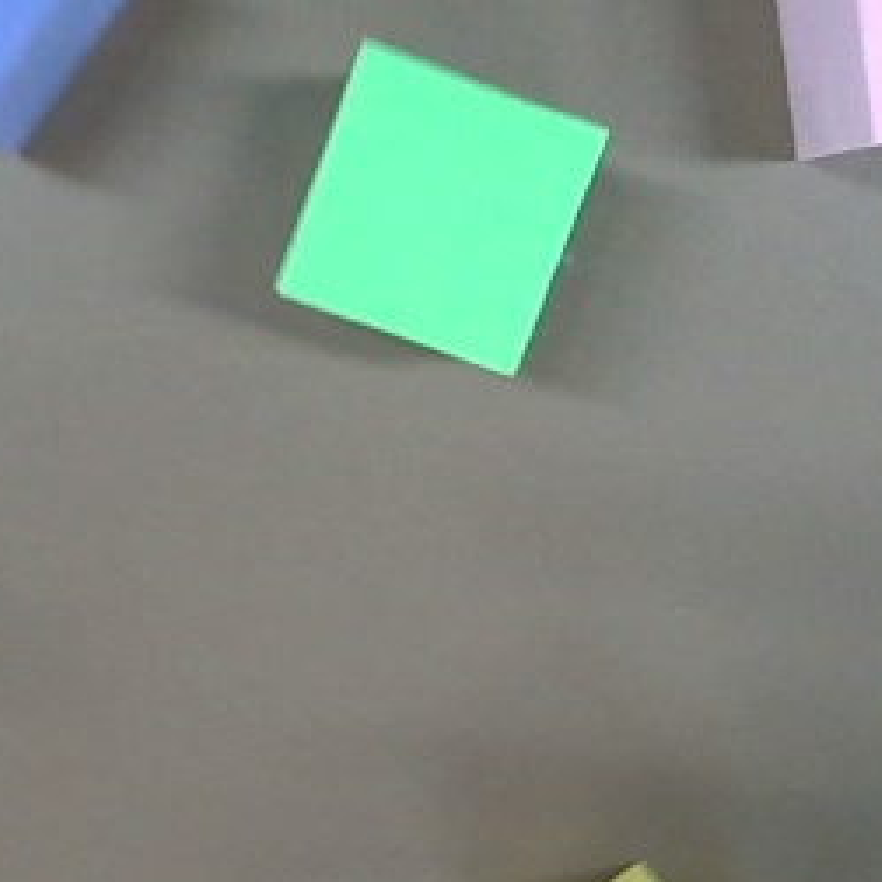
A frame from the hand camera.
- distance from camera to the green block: 31.4 cm
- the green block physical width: 6.0 cm
